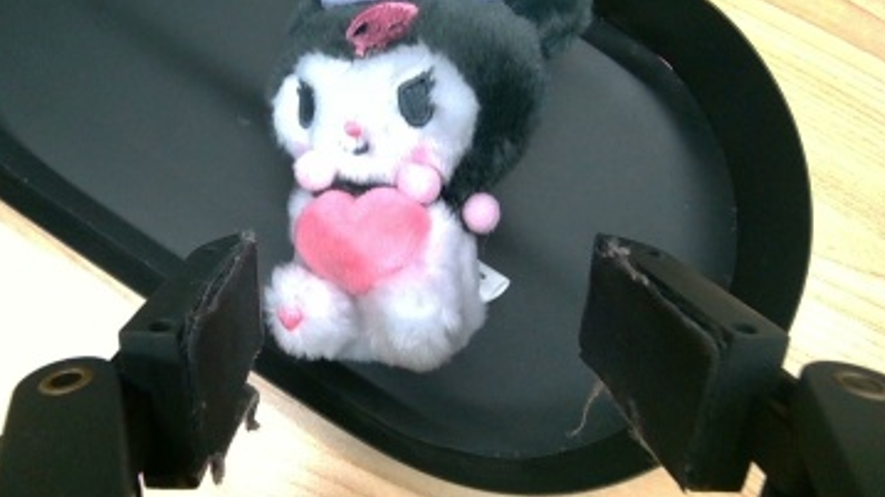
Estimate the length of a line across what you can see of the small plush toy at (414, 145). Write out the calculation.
Real size ≈ 5.8 cm
Edge pixels: (273, 110), (508, 169)
Size in the image = √((508 − 273)² + (169 − 110)²) = 242 px
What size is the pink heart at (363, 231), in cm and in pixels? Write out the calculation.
Real size ≈ 2.9 cm
Edge pixels: (306, 266), (412, 201)
Size in the image = √((412 − 306)² + (266 − 201)²) = 124 px
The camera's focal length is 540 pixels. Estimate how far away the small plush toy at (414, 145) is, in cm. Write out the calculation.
Distance = focal length × real size ÷ size in the image = 540 × 5.8 ÷ 242 = 12.9 cm
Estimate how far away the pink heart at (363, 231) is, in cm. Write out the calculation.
Distance = focal length × real size ÷ size in the image = 540 × 2.9 ÷ 124 = 12.6 cm
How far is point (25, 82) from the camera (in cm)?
18.2
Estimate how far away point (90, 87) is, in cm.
18.1
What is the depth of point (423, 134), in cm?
12.8
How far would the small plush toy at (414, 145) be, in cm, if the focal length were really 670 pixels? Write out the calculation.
Distance = focal length × real size ÷ size in the image = 670 × 5.8 ÷ 242 = 16.1 cm
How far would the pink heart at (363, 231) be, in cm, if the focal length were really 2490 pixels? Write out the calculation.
Distance = focal length × real size ÷ size in the image = 2490 × 2.9 ÷ 124 = 58.2 cm
